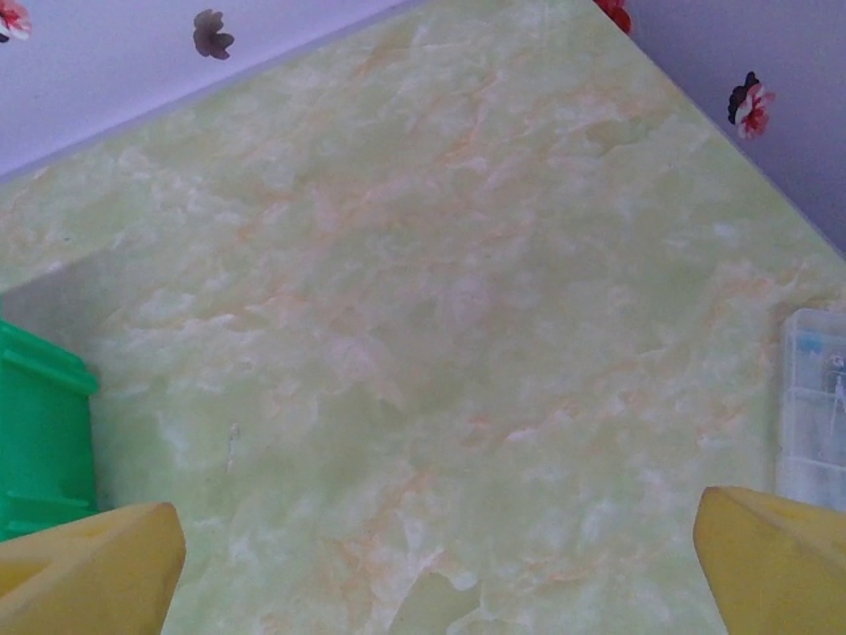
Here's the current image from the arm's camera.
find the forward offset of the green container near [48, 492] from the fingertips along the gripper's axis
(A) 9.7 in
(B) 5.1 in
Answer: B
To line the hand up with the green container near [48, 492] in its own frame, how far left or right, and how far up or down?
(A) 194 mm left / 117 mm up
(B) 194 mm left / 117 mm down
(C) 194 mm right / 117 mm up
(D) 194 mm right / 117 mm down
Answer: B
